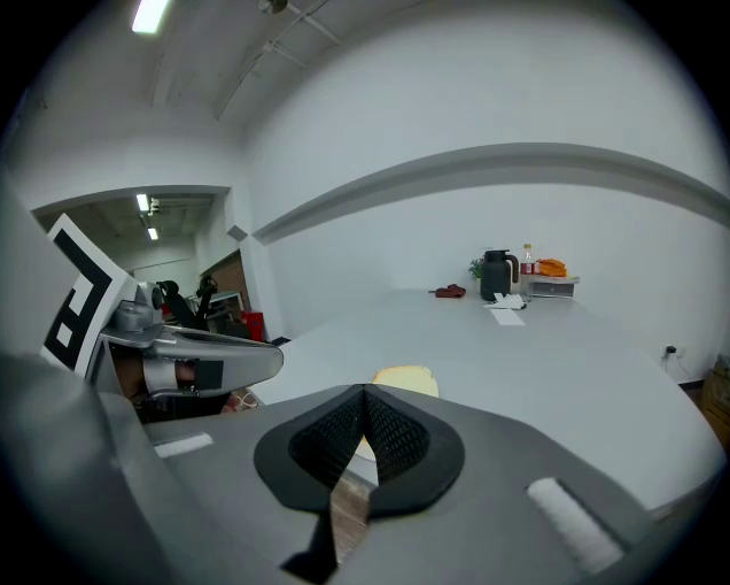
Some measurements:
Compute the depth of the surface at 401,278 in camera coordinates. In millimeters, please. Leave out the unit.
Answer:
1086
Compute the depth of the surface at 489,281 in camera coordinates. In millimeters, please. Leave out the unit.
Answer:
615
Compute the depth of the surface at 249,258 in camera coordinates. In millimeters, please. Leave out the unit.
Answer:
1837
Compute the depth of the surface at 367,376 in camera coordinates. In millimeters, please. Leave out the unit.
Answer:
318
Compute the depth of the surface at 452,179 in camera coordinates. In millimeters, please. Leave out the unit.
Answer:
792
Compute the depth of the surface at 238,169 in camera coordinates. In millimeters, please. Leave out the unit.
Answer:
1557
